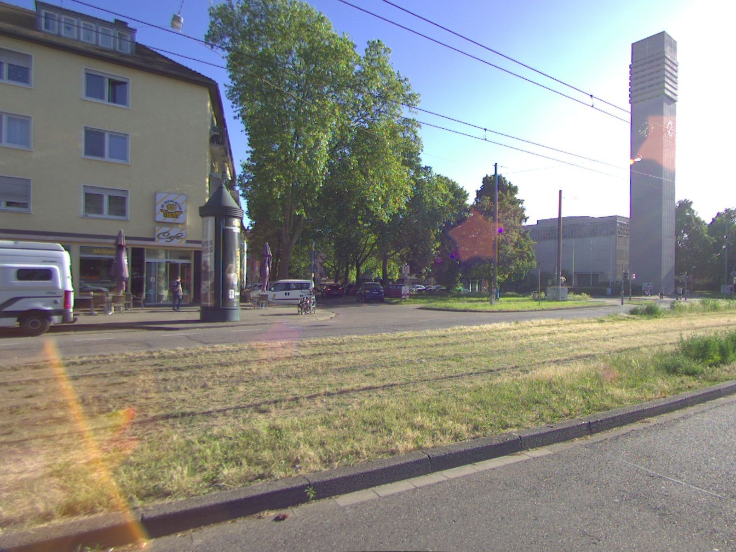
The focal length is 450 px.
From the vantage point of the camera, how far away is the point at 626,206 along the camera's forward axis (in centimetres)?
7212

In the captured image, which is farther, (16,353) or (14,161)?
(14,161)

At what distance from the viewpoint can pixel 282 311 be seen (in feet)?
69.1

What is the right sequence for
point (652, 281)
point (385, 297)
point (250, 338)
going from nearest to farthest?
1. point (250, 338)
2. point (385, 297)
3. point (652, 281)

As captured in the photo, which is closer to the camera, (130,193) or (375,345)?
(375,345)

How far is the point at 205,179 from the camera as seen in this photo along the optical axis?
90.9 ft

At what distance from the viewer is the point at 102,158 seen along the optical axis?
24399 millimetres

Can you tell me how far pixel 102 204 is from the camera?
24.4 meters

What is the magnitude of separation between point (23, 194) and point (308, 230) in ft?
118

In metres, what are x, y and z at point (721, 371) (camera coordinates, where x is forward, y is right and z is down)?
(6.36, 5.26, 1.36)

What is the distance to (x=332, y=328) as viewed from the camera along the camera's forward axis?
1336cm

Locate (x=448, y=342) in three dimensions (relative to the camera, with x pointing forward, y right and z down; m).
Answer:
(9.34, 1.70, 1.35)

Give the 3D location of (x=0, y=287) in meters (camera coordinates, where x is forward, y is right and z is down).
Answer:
(14.30, -10.89, 0.34)

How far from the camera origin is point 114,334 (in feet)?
41.0

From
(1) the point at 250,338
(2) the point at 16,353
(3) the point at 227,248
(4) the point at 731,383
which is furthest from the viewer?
(3) the point at 227,248

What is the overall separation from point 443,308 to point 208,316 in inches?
491

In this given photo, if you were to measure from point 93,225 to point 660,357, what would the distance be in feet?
83.8

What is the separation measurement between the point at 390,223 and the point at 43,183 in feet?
97.8

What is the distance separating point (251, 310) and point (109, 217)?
990 cm

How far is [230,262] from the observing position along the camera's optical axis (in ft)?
60.9

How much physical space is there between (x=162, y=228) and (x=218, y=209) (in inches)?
360

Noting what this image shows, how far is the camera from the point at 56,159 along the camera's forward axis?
23338 millimetres

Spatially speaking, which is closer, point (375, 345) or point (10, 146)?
point (375, 345)
